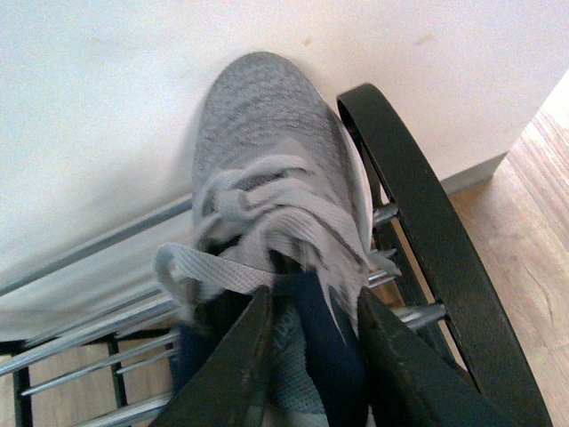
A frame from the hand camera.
side shift to align with the side arch located at <418, 205>	Right by 4.2 centimeters.
wrist-cam vertical offset from the gripper axis to the side arch located at <418, 205>	Up by 0.7 centimeters.
forward reach from fingertips to the side arch located at <418, 205>	4.2 centimeters.
